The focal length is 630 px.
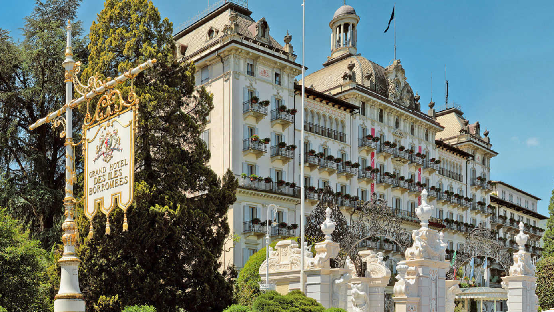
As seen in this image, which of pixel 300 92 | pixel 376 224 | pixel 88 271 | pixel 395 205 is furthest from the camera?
pixel 395 205

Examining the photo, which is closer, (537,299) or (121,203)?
(121,203)

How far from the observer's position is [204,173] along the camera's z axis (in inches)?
945

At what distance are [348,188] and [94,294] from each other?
37.7m

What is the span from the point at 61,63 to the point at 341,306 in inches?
808

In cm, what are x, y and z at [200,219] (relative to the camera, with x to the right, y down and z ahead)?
(-280, 233, 2316)

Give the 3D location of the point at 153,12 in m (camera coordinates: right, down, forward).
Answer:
(-4.88, -5.66, 25.33)

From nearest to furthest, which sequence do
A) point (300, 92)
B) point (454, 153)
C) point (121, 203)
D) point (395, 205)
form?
point (121, 203), point (300, 92), point (395, 205), point (454, 153)

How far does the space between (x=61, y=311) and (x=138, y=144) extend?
9.97 meters

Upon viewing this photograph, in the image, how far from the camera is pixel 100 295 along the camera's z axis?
21.8 meters

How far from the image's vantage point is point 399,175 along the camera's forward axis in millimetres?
63457

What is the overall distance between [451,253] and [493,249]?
97.8 feet

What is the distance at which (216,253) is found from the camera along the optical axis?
23796 mm

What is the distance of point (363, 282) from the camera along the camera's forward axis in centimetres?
2532

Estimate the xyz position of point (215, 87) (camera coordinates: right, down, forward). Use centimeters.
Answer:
(-457, -507, 4724)

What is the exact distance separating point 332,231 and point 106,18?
12.4 meters

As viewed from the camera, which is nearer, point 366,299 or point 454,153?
point 366,299

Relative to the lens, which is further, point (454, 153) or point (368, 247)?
point (454, 153)

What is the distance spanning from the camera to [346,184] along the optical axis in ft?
187

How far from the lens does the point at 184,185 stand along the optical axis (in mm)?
23862

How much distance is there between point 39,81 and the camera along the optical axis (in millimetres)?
34807

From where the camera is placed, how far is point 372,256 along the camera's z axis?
1154 inches

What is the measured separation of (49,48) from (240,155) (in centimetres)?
1648
